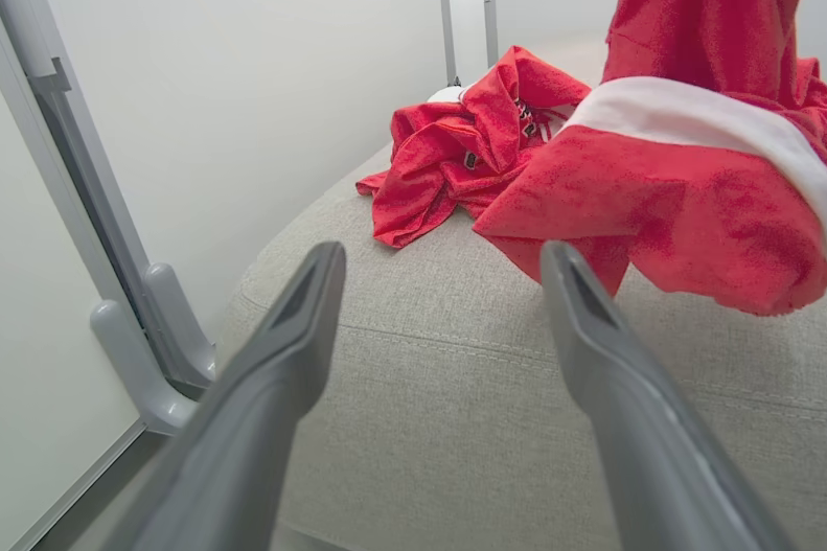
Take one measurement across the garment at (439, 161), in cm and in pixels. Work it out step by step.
Actual size ≈ 17.8 cm
Edge pixels: (374, 230), (537, 58)
Apparent size = sqrt((537 - 374)^2 + (230 - 58)^2) = 237 px
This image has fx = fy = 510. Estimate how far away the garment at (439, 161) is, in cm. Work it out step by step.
Depth = focal length * actual size / apparent size = 510 * 17.8 / 237 = 38.3 cm
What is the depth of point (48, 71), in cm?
50.6
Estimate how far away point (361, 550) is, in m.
0.418
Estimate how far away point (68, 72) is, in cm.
52.3
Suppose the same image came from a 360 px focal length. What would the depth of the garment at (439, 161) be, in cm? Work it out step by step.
Depth = focal length * actual size / apparent size = 360 * 17.8 / 237 = 27.0 cm
